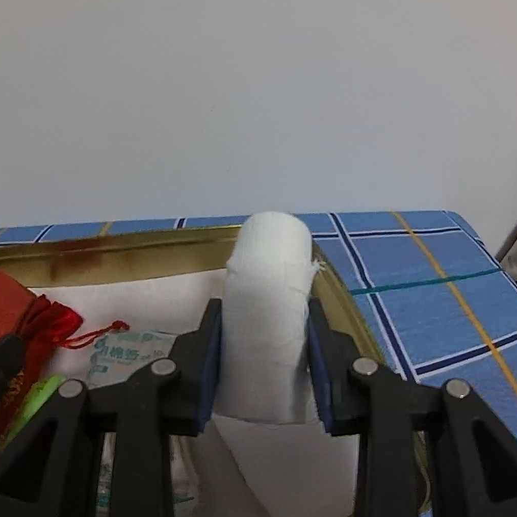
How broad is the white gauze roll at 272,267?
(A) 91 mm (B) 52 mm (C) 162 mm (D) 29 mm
(D)
